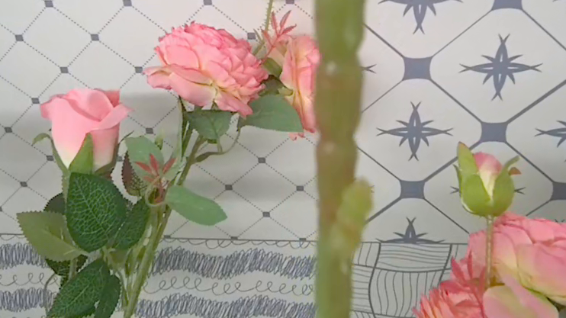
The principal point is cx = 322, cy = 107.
[request] Roughly where is the pink flower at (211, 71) relative to the camera, in centimeters? Use x right, y down, z forward for the axes and give x, y, z.
[reply] -6.8, -1.5, 31.2
